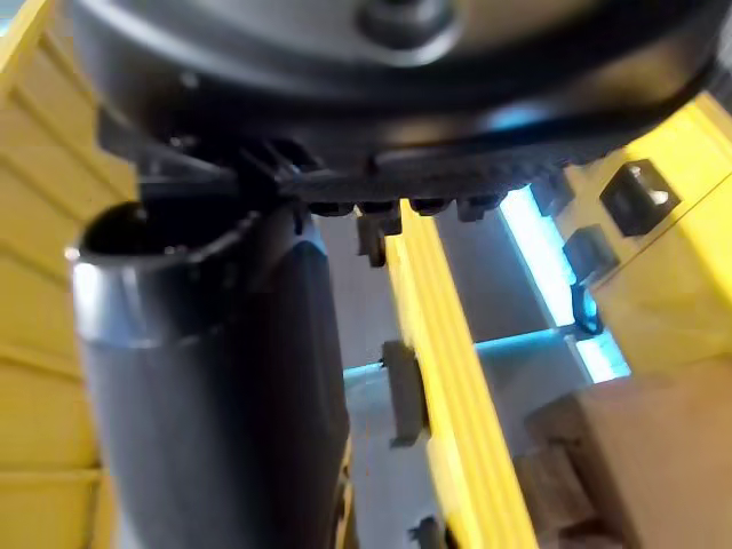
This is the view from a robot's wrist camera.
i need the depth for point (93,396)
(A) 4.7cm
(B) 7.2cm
A
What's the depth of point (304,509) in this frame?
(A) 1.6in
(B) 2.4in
B
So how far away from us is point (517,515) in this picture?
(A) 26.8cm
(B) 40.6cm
A
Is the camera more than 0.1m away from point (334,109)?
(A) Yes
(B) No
B
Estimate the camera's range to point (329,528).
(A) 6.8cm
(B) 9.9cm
A
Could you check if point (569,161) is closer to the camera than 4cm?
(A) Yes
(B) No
B
